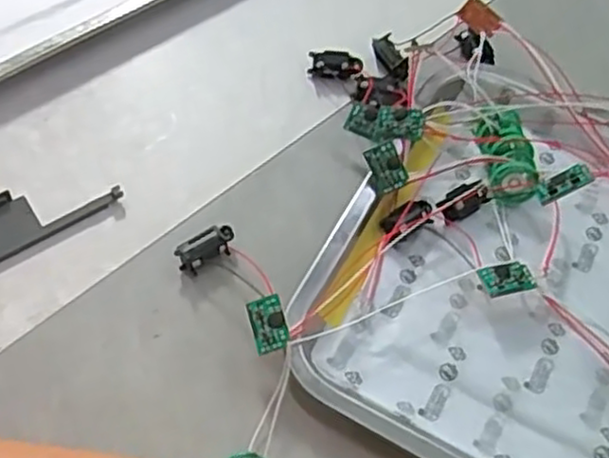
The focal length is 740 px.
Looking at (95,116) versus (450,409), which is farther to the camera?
(95,116)

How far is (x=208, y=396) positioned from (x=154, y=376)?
31 millimetres

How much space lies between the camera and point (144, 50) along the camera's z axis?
50.9cm

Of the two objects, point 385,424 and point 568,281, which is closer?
point 385,424

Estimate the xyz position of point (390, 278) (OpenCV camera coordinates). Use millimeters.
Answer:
(50, 29, 433)

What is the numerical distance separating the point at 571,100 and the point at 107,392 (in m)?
0.334

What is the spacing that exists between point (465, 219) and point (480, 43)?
13.6 cm

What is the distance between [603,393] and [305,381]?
16.2 centimetres

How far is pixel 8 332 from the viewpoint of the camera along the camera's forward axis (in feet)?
1.286

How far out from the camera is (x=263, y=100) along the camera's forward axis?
49.3cm

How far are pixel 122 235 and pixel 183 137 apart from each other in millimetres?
80

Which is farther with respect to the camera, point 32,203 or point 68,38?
point 68,38

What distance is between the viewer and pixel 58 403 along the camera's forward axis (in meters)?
0.377

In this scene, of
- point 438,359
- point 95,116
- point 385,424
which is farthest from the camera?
point 95,116

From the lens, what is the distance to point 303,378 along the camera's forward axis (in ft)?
1.234

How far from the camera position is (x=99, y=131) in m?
0.467

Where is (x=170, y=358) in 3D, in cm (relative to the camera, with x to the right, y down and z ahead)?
(-7.2, 7.0, 39.3)

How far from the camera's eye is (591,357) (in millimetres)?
417

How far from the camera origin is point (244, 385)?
1.255 ft

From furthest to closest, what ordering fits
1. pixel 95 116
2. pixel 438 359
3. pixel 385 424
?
pixel 95 116 → pixel 438 359 → pixel 385 424

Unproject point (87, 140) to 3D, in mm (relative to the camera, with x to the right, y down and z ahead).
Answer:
(-139, -56, 462)

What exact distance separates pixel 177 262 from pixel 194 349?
53 millimetres

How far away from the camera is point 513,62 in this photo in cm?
51.2
